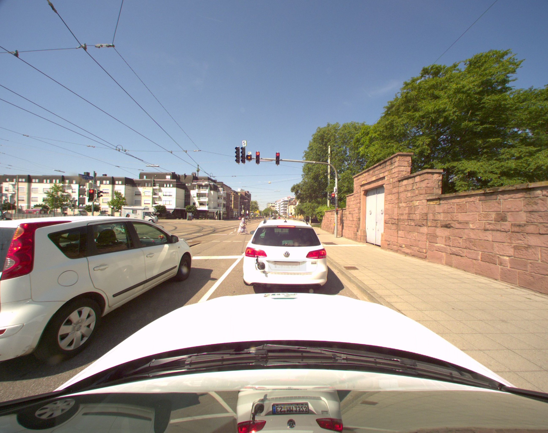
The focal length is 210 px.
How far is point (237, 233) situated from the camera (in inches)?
719

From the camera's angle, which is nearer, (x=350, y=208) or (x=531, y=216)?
(x=531, y=216)

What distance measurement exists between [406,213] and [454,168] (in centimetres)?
675

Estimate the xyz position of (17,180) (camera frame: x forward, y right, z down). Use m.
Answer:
(61.39, -78.10, -10.21)

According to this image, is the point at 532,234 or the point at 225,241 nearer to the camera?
the point at 532,234

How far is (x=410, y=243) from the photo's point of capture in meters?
7.14

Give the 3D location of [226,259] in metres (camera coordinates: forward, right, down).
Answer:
(7.04, -1.77, 1.50)

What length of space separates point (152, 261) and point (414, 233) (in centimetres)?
763

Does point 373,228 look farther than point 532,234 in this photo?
Yes

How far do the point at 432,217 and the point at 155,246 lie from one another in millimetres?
7413

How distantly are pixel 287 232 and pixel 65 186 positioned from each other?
285 ft

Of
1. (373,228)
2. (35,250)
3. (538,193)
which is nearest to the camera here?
(35,250)

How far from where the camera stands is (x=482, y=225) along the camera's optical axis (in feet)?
15.3

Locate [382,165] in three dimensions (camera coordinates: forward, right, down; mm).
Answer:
(9214, 4691, -2195)

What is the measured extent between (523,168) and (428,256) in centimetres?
874

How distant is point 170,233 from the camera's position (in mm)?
4490

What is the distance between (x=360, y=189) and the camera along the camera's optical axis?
11.8 meters

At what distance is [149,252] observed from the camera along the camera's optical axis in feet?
11.7

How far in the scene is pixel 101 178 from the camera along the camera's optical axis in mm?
61455

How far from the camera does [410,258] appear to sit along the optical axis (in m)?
6.71

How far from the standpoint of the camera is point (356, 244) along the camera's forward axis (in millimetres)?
10744

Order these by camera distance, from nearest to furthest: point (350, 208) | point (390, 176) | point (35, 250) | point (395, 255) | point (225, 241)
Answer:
point (35, 250) → point (395, 255) → point (390, 176) → point (225, 241) → point (350, 208)

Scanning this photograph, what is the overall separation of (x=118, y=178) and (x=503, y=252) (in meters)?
79.2
